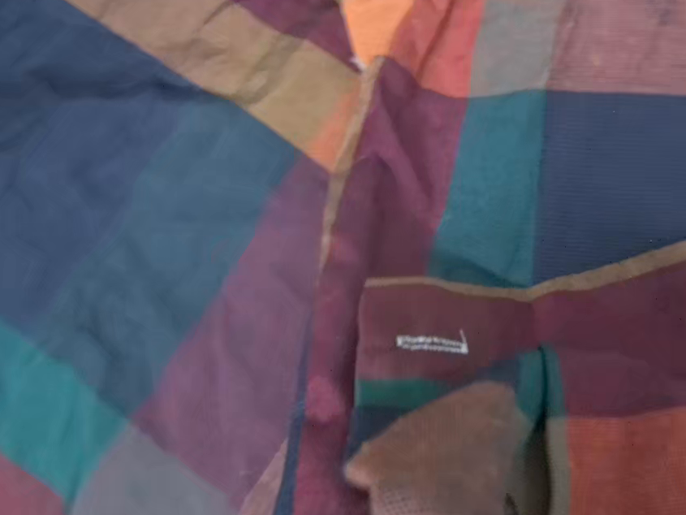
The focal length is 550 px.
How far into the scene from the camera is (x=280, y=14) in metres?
0.237

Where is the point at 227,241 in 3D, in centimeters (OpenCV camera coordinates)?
(-4.0, -0.6, 22.6)

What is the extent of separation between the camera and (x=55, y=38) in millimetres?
272

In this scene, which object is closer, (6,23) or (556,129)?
(556,129)

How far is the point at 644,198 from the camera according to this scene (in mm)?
164

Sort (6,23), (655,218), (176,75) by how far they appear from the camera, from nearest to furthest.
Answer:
(655,218) → (176,75) → (6,23)

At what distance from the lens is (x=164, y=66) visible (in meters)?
0.253

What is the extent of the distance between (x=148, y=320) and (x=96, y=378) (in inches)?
1.13

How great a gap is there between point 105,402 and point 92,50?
5.42 inches

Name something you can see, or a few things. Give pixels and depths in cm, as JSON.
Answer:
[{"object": "brownish collar", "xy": [450, 503], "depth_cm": 8.2}]

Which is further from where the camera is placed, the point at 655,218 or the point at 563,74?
the point at 563,74

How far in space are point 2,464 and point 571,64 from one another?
258 millimetres

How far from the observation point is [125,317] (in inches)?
9.49

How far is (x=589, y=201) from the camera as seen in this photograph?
171 millimetres

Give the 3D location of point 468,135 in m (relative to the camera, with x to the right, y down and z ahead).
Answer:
(0.047, -0.042, 0.195)

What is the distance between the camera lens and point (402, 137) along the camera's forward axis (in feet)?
0.656

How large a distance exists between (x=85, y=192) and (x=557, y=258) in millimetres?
188

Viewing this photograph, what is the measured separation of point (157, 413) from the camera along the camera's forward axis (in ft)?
0.763
